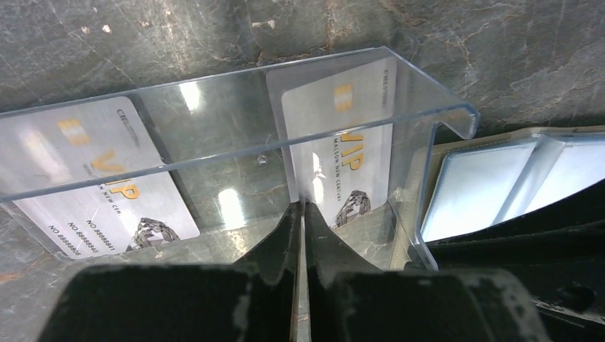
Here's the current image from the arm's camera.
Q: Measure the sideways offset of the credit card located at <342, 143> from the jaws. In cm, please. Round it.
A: 2 centimetres right
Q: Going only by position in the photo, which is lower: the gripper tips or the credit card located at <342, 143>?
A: the gripper tips
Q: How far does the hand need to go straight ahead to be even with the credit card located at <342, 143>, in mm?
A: approx. 28 millimetres
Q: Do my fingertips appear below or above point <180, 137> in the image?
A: below
